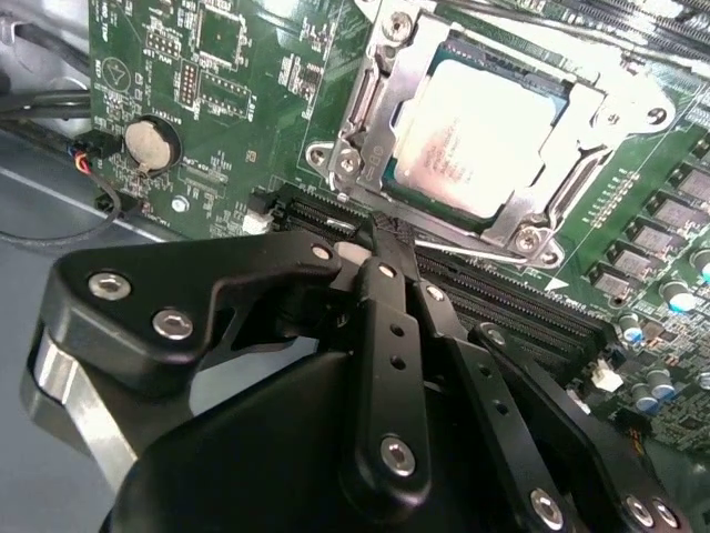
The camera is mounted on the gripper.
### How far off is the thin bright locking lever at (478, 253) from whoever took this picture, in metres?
Approx. 0.166 m.

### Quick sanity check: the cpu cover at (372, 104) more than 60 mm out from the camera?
Yep.

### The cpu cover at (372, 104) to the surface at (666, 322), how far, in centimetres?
Approx. 13.7 cm.

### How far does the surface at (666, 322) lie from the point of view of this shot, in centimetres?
Approx. 16.5 cm.

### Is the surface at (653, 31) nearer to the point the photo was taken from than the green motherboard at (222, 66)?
Yep.

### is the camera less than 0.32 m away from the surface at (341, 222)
Yep.

